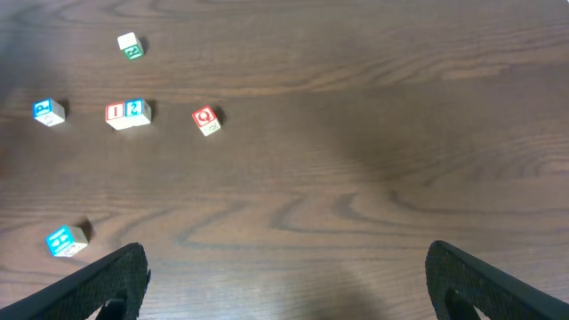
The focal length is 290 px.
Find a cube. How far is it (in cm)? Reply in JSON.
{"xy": [48, 109], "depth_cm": 46.5}
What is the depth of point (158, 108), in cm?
49.1
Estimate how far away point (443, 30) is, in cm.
51.9
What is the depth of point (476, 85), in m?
0.474
